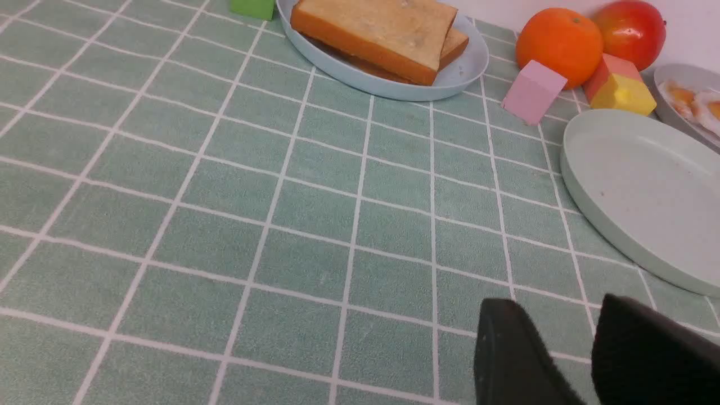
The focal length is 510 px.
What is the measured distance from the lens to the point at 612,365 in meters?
0.107

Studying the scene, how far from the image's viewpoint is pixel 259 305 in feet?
0.792

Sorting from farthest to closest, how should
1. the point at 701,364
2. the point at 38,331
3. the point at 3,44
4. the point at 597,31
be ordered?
the point at 597,31 > the point at 3,44 > the point at 38,331 > the point at 701,364

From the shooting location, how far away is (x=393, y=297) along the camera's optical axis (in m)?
0.266

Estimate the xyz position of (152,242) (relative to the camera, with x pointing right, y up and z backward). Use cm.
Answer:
(-10.4, -1.6, -24.9)

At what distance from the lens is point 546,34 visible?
0.451 metres

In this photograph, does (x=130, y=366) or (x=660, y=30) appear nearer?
(x=130, y=366)

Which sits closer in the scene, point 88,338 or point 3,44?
point 88,338

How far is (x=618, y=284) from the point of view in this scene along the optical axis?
0.322 meters

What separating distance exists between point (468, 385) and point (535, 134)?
0.250 m

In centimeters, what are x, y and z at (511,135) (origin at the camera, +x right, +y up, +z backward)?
(11.9, 5.9, -41.0)

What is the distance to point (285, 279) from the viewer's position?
0.256 m

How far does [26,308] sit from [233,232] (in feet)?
0.312

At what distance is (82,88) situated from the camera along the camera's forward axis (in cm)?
31.0

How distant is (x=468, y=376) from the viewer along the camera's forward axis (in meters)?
0.241

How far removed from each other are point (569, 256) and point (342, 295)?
161mm

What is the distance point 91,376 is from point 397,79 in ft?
0.956

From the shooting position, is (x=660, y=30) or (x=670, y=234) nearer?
(x=670, y=234)

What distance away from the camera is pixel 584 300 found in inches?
11.88

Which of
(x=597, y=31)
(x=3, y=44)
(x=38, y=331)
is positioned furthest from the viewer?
(x=597, y=31)

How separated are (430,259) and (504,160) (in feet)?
0.433

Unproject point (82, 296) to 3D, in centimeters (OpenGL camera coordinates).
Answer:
(-12.2, -3.8, -22.1)

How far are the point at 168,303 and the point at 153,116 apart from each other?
0.134 m
